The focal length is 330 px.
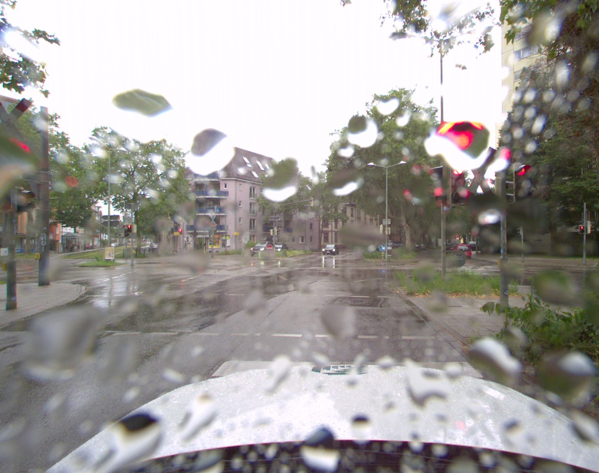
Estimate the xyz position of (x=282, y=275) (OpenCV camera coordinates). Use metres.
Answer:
(-1.45, 3.53, 30.54)

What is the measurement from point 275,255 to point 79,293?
22.3 m

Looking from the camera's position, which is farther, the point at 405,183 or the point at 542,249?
the point at 405,183

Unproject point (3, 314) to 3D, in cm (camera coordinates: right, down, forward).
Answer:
(-642, 169, 793)

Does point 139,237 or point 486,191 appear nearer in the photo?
point 486,191

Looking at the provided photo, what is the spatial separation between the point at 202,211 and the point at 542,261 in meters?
52.8

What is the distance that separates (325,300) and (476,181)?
452 centimetres

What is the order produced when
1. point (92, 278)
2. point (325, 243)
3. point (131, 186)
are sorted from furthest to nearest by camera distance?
1. point (325, 243)
2. point (131, 186)
3. point (92, 278)

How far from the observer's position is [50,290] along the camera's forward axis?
11.7m

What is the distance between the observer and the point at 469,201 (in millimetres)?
6658

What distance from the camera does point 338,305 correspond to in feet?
24.8

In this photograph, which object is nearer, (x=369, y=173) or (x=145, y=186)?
(x=369, y=173)

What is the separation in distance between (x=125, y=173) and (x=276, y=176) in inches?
948

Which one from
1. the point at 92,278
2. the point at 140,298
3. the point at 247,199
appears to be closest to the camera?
the point at 140,298

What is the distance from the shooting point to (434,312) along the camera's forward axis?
6593 mm

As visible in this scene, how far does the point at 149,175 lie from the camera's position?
36494 mm

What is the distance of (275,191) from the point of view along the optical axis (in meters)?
53.7

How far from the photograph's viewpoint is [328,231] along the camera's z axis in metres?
75.7

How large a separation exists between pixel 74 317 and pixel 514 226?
42.5 m

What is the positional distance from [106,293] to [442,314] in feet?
81.0

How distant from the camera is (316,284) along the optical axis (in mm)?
11295

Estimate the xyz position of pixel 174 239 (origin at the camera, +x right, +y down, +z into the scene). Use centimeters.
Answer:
(-2397, 51, 6725)

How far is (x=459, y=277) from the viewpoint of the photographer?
10.8m
